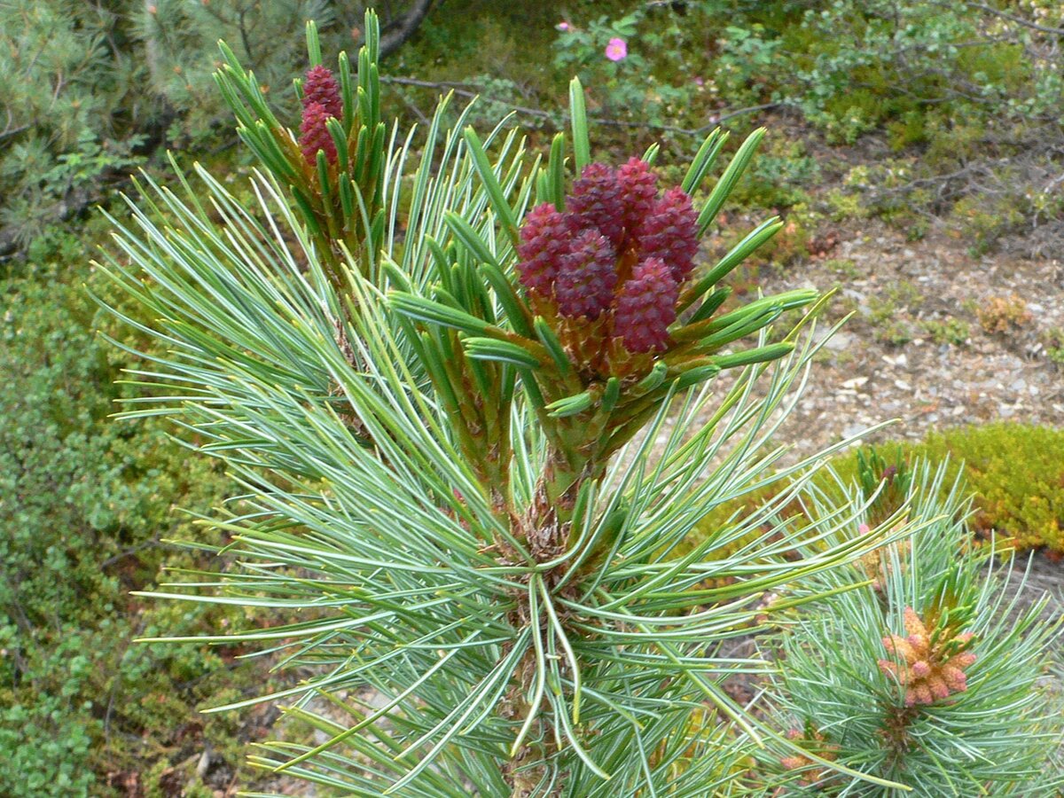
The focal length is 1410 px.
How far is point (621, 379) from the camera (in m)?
0.336
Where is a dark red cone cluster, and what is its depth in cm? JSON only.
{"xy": [613, 254], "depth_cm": 32.6}
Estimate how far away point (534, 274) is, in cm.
32.6
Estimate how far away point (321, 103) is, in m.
0.436
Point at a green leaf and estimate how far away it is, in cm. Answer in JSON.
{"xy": [491, 186], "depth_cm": 33.7}
